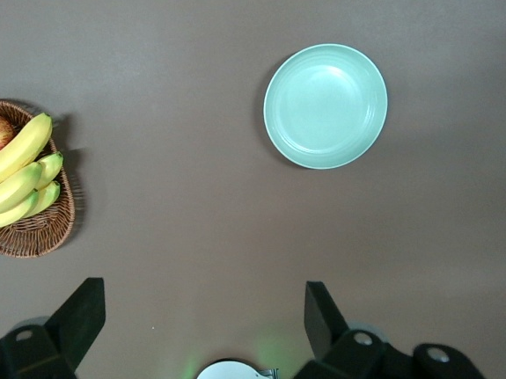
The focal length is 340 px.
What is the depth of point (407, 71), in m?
0.555
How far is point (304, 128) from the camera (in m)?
0.572
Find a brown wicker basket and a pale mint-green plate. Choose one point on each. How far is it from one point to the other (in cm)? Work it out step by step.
Brown wicker basket: at (35, 236), depth ≈ 61.2 cm
Pale mint-green plate: at (325, 104), depth ≈ 56.4 cm
Gap across the image ≈ 55.7 cm
Depth gap = 61.2 − 56.4 = 4.8 cm
Straight-line distance = √(gap across the image² + depth gap²) = √(55.7² + 4.8²) = 55.9 cm
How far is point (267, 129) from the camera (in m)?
0.552
